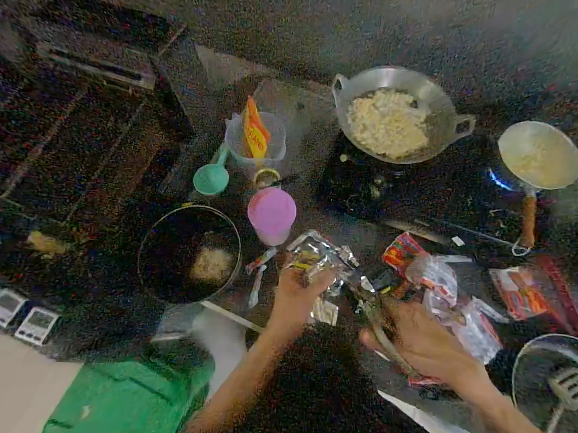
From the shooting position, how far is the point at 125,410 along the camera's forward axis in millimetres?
823

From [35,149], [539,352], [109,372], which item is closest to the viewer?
[35,149]

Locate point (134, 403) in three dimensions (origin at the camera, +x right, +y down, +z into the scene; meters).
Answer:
(-0.504, 0.613, 0.840)

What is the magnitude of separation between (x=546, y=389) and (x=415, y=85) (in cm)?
81.1

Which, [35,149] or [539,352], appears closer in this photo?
[35,149]

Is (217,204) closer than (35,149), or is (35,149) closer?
(35,149)

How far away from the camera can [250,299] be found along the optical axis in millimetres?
674

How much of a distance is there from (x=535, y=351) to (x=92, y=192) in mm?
1182

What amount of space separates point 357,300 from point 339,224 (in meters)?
0.21

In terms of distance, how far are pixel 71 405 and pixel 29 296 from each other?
0.42 metres

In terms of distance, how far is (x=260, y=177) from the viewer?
0.66m

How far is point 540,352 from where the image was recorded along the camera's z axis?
625 mm

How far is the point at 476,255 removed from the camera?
0.68m

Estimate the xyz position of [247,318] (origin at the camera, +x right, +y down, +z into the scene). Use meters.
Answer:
(-0.107, 0.261, 0.660)

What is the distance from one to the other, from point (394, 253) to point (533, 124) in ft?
1.53

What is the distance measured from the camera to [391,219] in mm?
705

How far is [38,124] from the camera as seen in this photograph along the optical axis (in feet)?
1.70

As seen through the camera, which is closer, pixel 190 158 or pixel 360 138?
pixel 360 138

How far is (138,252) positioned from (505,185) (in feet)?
3.32

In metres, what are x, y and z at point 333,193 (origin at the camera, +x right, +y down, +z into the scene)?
(0.122, -0.063, 0.706)

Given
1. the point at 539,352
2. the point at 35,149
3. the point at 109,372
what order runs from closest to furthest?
the point at 35,149 → the point at 539,352 → the point at 109,372

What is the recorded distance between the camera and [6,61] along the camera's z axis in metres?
0.42

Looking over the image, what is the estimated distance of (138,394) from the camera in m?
0.84
